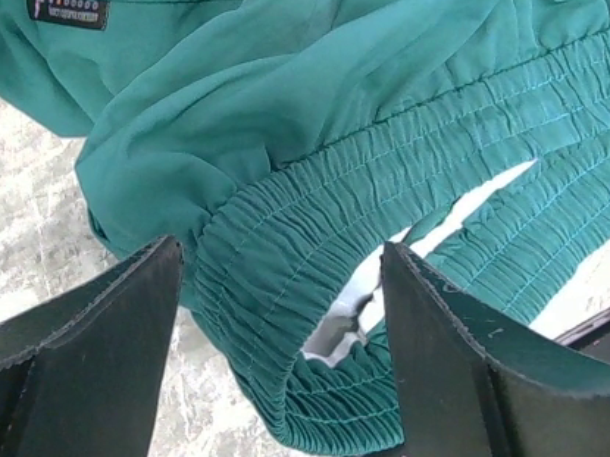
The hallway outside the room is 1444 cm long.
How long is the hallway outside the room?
1444 cm
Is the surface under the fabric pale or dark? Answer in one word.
Pale
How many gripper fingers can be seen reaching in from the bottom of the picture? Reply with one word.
Two
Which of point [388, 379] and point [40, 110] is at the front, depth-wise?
point [40, 110]
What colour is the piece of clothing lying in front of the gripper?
Dark teal green
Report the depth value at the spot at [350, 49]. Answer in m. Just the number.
0.193
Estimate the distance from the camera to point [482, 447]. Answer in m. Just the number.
0.067
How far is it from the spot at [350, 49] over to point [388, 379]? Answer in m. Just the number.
0.142
